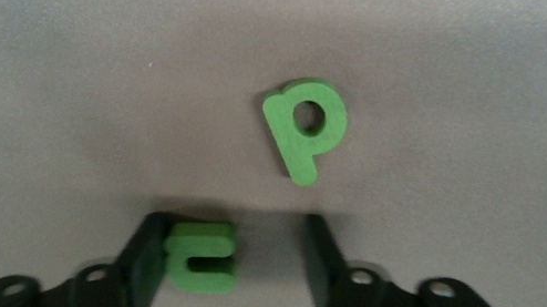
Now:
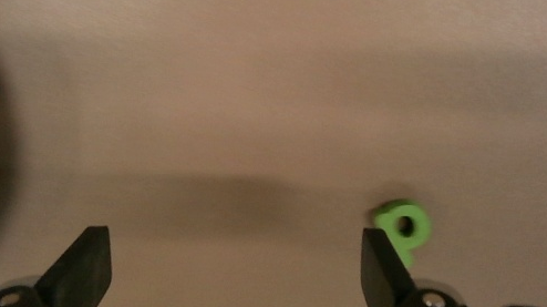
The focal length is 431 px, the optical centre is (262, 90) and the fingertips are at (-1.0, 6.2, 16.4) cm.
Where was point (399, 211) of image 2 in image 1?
[300, 92]
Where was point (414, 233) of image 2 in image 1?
[321, 129]
